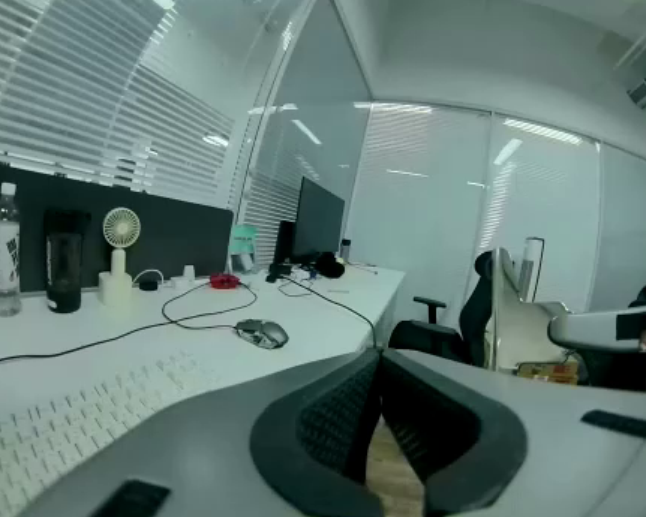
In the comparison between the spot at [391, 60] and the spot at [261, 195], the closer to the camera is the spot at [261, 195].
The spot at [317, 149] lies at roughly 133 cm from the camera.
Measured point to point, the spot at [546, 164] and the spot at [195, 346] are 251 cm apart.
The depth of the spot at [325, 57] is 111 cm.
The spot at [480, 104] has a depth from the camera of 146 cm.
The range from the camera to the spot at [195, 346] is 40 cm.
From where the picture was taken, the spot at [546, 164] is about 126 cm away.
